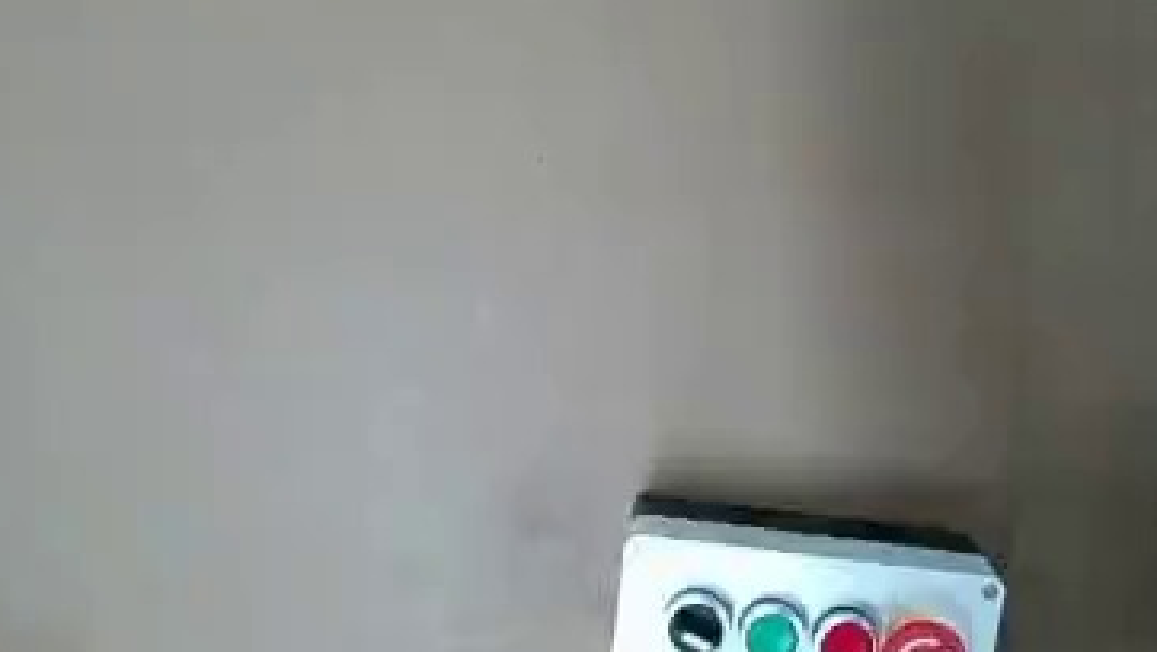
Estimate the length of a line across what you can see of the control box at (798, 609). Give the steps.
True size ≈ 16.9 cm
Endpoints: (622, 589), (1000, 634)
Size in the image = sqrt((1000 - 622)^2 + (634 - 589)^2) = 381 px
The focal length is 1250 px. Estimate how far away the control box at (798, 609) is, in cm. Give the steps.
Depth = focal length * true size / size in the image = 1250 * 16.9 / 381 = 55.4 cm
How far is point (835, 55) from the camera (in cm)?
57.5
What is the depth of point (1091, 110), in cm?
58.1
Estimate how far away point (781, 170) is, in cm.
58.4
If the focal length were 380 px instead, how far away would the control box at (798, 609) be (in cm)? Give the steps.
Depth = focal length * true size / size in the image = 380 * 16.9 / 381 = 16.9 cm
